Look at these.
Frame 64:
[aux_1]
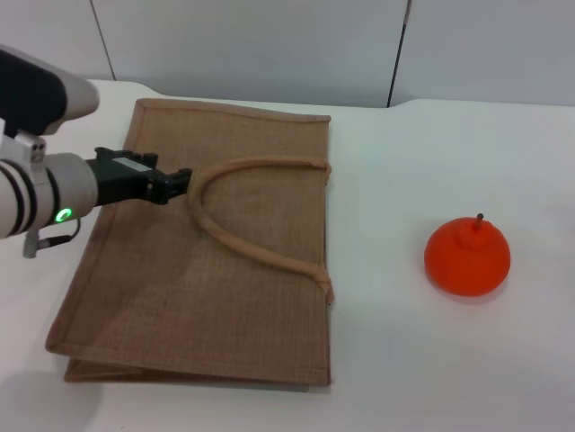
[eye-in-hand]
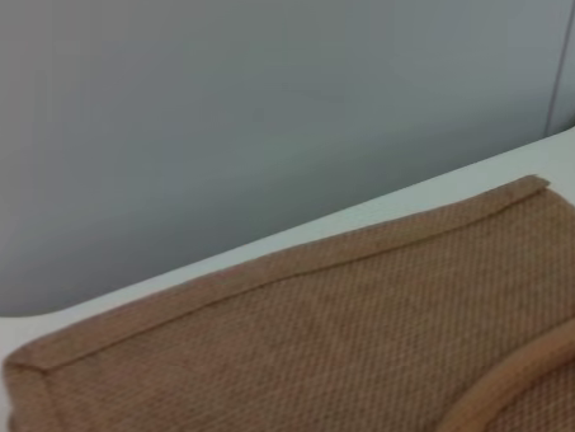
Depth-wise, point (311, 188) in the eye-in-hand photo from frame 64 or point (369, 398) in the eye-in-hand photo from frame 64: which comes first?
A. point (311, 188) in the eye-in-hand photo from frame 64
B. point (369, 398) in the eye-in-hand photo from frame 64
B
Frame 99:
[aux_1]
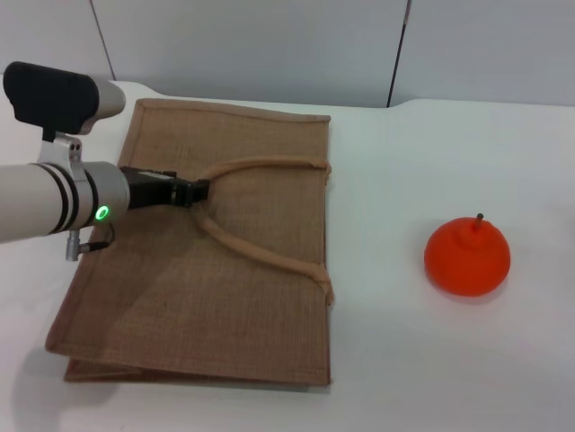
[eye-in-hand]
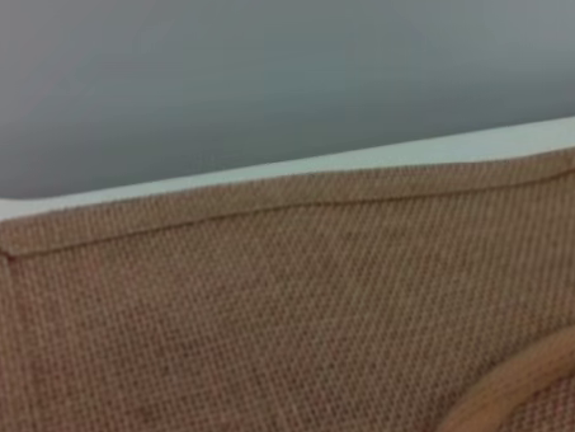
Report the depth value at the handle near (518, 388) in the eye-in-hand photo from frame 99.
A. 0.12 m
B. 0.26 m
B
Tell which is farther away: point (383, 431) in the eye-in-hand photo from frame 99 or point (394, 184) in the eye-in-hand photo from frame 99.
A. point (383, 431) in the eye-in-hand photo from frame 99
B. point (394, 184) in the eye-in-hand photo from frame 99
B
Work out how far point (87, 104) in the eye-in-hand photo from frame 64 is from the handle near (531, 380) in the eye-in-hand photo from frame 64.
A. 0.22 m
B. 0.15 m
A
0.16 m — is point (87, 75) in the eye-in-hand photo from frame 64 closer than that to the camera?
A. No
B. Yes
A
